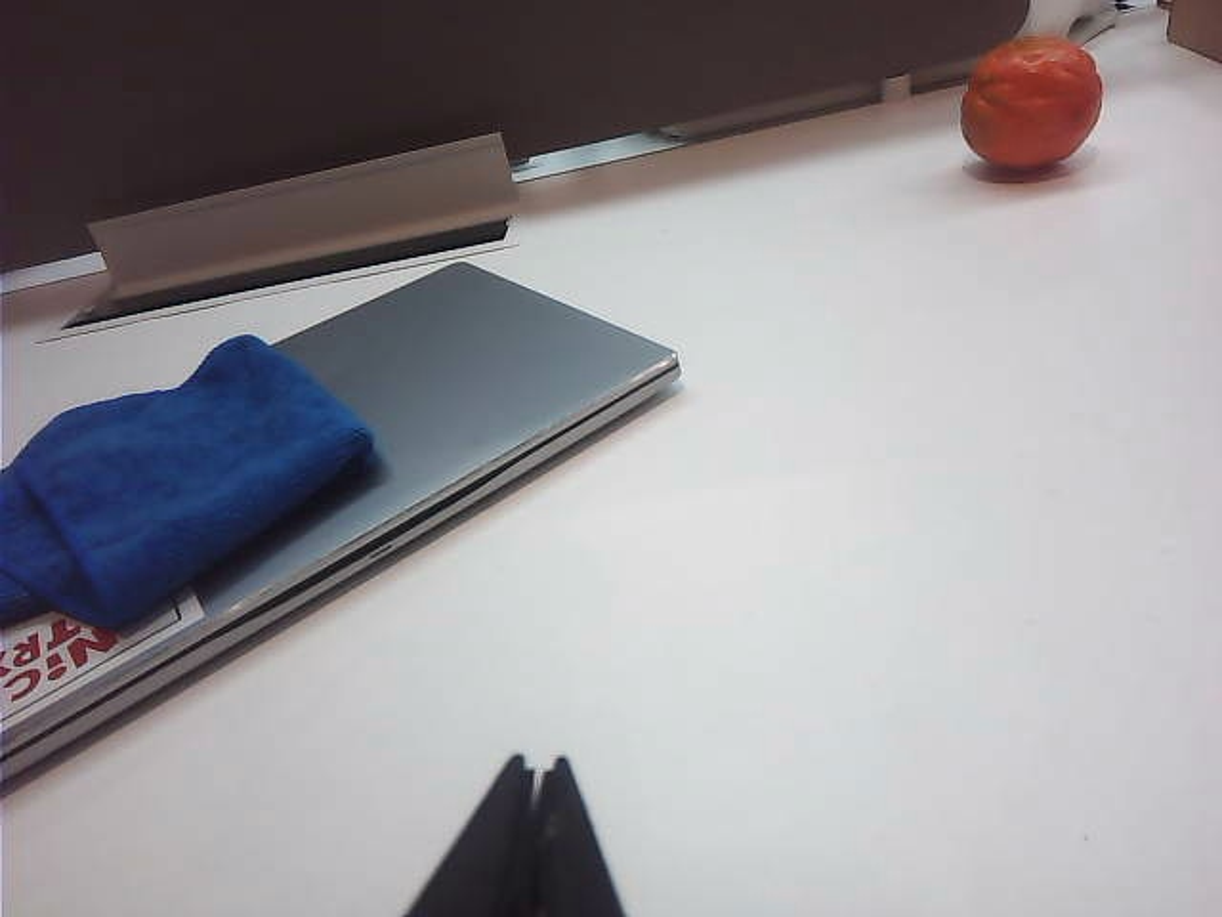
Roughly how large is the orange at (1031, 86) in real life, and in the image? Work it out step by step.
Physical span: about 7.7 cm
Endpoints: (1031, 37), (1031, 170)
Span in the image = 170 - 37 = 133 px
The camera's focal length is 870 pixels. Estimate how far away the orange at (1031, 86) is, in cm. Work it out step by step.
Distance from the camera = focal length * physical span / span in the image = 870 * 7.7 / 133 = 50.4 cm
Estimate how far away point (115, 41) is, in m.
0.702
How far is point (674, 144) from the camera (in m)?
0.775
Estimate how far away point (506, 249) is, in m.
0.643
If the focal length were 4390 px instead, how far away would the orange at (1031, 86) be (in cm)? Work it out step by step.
Distance from the camera = focal length * physical span / span in the image = 4390 * 7.7 / 133 = 254.2 cm
